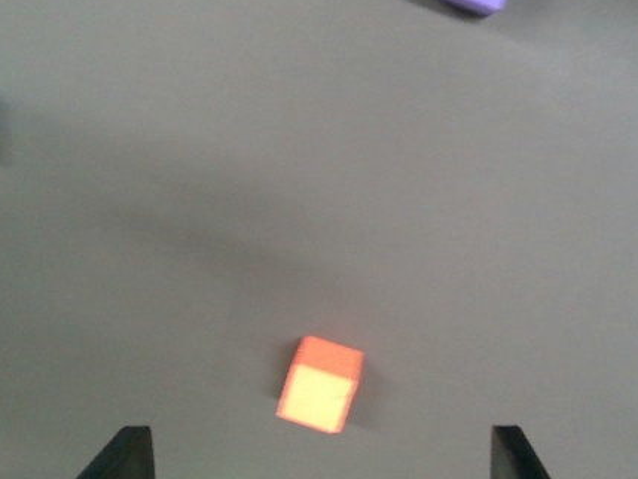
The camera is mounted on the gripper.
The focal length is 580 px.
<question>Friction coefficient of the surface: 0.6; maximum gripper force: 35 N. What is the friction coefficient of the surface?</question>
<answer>The friction coefficient of the surface is 0.6.</answer>
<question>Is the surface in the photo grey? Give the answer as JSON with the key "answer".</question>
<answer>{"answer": "yes"}</answer>
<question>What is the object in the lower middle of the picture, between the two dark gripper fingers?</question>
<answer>It is a small orange block with a paler, yellowish face.</answer>
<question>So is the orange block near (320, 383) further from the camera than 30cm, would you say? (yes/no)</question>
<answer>yes</answer>
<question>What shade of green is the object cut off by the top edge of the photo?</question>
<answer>It's purple, not green.</answer>
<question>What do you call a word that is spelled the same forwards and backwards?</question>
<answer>A word that reads the same both ways is called a palindrome.</answer>
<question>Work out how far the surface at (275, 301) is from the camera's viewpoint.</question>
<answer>60.5cm</answer>
